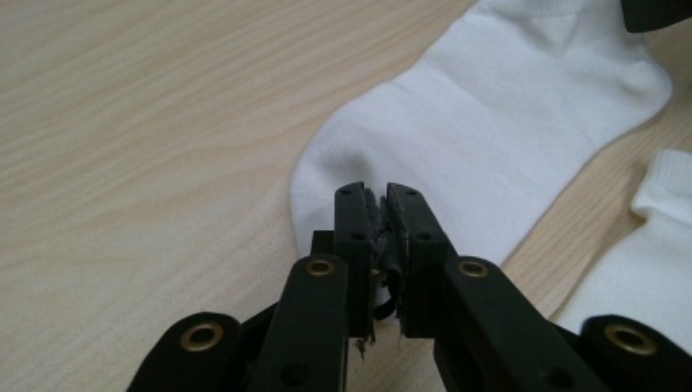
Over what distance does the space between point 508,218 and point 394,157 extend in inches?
1.91

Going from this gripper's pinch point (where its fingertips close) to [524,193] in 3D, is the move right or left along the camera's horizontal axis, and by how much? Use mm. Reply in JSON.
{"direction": "right", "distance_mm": 59}

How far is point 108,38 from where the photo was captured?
167mm

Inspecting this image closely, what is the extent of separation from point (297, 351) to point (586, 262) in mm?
116

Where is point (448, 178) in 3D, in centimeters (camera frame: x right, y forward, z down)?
(3.6, 12.5, -0.6)

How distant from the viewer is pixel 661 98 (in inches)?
6.34

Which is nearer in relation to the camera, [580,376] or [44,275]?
[580,376]

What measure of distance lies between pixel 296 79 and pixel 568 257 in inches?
5.12

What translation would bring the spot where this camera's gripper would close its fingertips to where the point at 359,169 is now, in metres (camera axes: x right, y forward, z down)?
(-0.005, 0.002, -0.016)

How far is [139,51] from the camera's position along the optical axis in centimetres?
16.4

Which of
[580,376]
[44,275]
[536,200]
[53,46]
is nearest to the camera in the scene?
[580,376]

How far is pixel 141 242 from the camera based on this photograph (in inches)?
4.69

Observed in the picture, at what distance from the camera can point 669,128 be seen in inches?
6.11

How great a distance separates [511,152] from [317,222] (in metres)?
0.087

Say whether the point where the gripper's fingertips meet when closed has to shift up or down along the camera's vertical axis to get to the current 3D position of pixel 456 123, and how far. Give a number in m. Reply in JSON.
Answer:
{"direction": "up", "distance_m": 0.037}

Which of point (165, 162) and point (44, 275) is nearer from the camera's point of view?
point (44, 275)

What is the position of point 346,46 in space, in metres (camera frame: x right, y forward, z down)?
(0.000, 0.172, -0.073)

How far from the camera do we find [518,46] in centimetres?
16.6

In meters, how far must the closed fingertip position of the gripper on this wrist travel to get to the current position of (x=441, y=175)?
0.030

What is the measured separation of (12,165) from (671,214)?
242 millimetres

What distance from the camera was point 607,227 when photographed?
130 millimetres

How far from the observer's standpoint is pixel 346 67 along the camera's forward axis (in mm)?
164

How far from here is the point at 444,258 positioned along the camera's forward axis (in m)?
0.076

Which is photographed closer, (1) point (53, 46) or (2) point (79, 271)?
(2) point (79, 271)

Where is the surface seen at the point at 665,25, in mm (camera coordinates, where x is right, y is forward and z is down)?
(125, 139, -67)

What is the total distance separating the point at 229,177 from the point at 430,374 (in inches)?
3.76

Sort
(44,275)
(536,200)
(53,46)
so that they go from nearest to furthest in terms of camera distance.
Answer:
1. (44,275)
2. (536,200)
3. (53,46)
